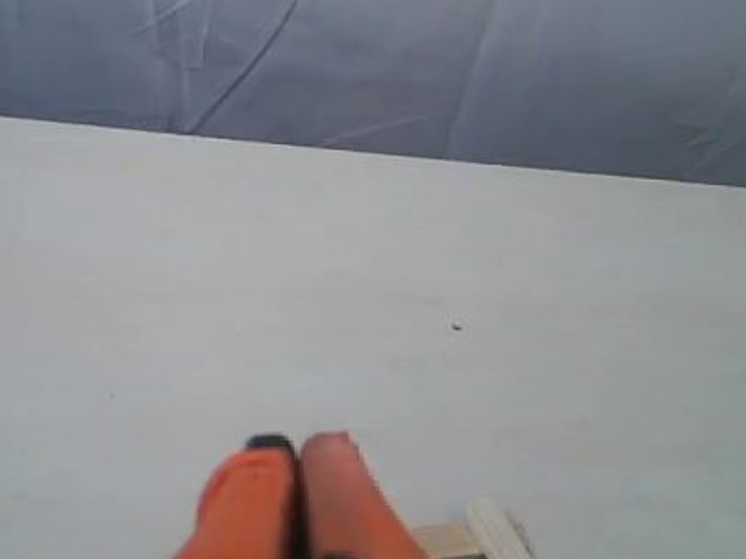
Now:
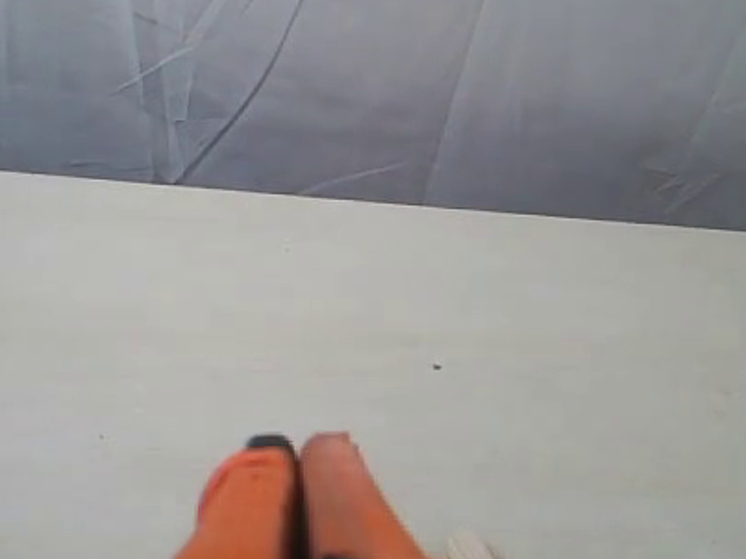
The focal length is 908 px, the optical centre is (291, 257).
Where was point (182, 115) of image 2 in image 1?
[197, 62]
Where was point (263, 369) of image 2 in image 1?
[279, 328]
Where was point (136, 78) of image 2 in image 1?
[150, 22]
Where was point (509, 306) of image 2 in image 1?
[532, 266]
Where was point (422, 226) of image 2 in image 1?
[444, 182]
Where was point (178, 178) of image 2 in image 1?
[193, 127]
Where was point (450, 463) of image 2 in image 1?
[469, 428]
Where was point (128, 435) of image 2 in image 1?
[141, 395]
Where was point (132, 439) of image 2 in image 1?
[145, 399]
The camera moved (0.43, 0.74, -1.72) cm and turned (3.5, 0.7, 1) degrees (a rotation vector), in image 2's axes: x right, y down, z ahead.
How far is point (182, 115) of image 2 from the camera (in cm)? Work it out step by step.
In image 1: (197, 62)
Lens distortion: small
Without the rotation = (197, 62) rotated by (-3.5, -0.7, -1) degrees = (184, 121)
Shift in y = 121 - 115 = 6 px, too small to triangulate
Depth by eye ≈ 82.4 cm
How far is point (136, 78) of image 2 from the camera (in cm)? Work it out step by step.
In image 1: (150, 22)
Lens distortion: small
Without the rotation = (150, 22) rotated by (-3.5, -0.7, -1) degrees = (137, 82)
Shift in y = 82 - 78 = 4 px, too small to triangulate
Depth by eye ≈ 79.9 cm
